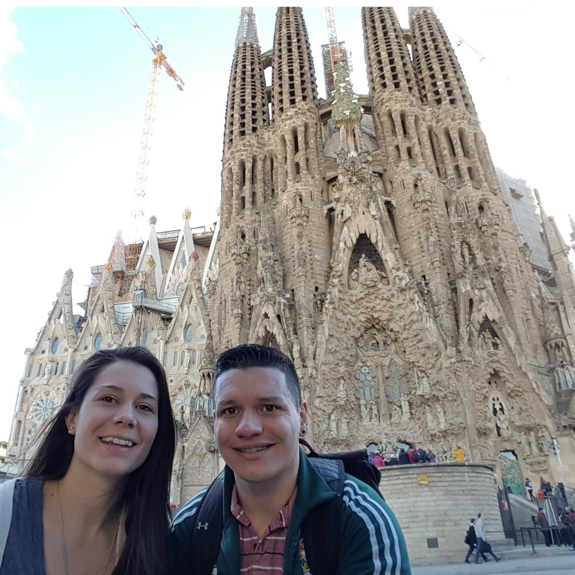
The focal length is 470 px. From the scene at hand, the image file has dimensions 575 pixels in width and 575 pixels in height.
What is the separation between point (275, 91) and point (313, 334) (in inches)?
671

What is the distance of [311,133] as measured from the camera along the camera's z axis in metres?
27.3

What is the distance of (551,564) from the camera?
7477 mm

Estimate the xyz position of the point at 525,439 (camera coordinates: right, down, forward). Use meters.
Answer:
(9.02, 5.76, 17.86)

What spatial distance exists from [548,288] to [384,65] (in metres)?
16.5

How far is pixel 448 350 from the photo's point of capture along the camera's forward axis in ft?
62.2

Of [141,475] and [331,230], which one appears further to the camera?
[331,230]

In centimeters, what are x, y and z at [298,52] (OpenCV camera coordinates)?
(69, -1528, 3069)

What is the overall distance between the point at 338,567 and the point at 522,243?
24.8 m

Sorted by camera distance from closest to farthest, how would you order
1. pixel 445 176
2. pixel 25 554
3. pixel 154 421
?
1. pixel 25 554
2. pixel 154 421
3. pixel 445 176

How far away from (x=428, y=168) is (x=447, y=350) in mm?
10266

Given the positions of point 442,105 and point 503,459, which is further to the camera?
point 442,105

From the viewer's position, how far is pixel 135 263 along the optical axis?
47031 millimetres

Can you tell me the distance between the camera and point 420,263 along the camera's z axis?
2203cm

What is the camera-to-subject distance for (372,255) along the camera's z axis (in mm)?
23188

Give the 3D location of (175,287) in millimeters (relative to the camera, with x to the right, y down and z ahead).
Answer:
(-9278, 24, 39219)

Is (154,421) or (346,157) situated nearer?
(154,421)

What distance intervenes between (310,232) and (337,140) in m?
9.96

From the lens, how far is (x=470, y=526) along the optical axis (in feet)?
36.8

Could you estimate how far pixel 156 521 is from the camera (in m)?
2.16

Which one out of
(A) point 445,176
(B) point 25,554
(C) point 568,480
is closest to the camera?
(B) point 25,554

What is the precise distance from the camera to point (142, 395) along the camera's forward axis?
7.46 feet

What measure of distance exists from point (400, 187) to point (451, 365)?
1008cm
